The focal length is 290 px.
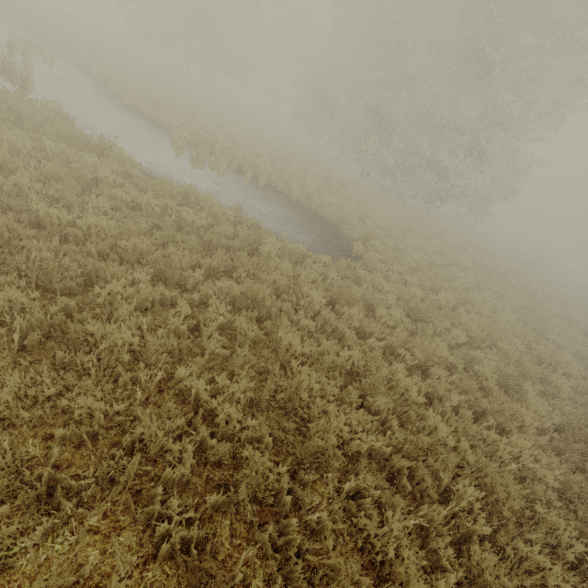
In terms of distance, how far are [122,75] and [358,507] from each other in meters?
22.2

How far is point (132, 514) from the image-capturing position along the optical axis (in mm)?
2762

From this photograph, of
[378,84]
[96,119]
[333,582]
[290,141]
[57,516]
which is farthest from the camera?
[290,141]

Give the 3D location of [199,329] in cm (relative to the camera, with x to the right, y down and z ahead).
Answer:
(-158, 59, 493)

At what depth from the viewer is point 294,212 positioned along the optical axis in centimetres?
1226

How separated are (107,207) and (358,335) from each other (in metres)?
6.32

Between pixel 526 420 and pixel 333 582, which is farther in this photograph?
pixel 526 420

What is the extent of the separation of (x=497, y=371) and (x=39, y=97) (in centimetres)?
1750

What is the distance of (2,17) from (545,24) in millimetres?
31388

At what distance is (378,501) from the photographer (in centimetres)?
380

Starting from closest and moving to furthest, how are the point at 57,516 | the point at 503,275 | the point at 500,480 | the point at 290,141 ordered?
the point at 57,516
the point at 500,480
the point at 503,275
the point at 290,141

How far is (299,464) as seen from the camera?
3.92 m

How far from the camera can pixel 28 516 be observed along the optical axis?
8.40 ft

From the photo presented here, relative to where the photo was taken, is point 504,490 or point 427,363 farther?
point 427,363

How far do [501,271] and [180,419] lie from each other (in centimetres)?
2000

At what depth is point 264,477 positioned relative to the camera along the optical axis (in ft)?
11.3

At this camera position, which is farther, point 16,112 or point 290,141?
point 290,141

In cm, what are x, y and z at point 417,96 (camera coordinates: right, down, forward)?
(905, -1443, 2153)

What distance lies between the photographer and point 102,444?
320cm

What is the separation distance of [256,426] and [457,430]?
4025 mm

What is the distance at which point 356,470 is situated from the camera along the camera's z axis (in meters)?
3.96

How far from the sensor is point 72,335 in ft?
11.9

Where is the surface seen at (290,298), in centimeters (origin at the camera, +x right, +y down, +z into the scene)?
(-7, 9, 662)
